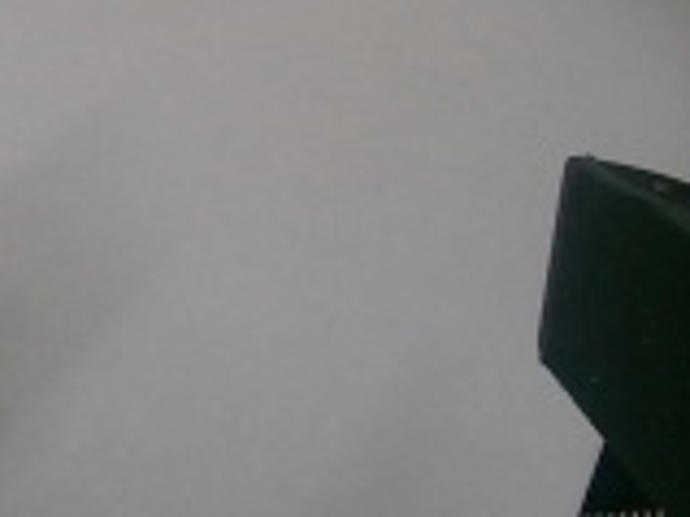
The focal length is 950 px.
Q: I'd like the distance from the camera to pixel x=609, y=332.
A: Approximately 98 millimetres.
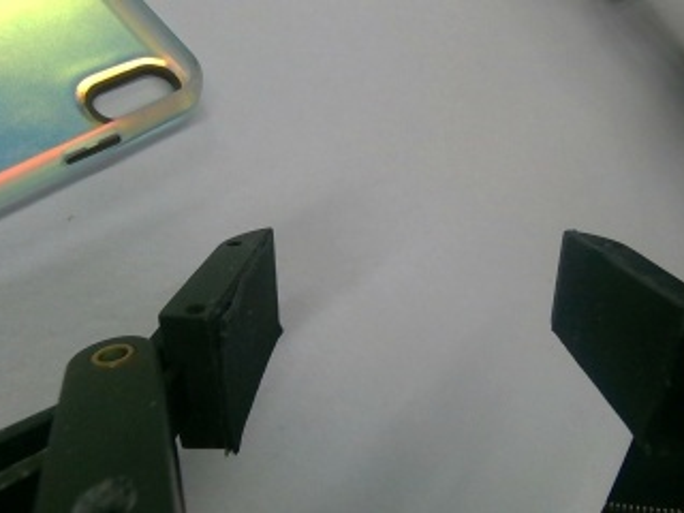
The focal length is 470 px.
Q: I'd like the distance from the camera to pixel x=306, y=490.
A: Approximately 129 millimetres.
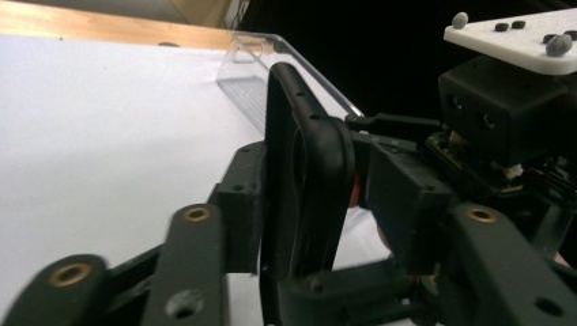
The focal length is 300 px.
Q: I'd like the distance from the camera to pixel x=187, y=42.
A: Approximately 485 millimetres.
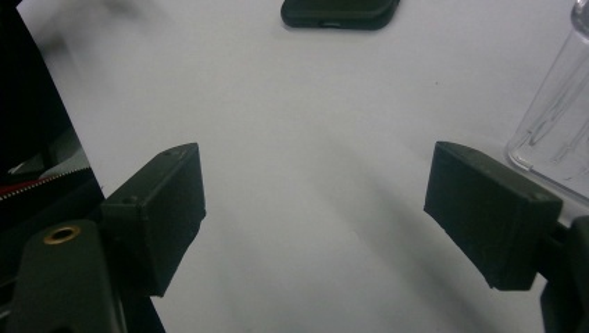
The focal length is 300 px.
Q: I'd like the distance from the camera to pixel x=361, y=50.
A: Approximately 180 millimetres.
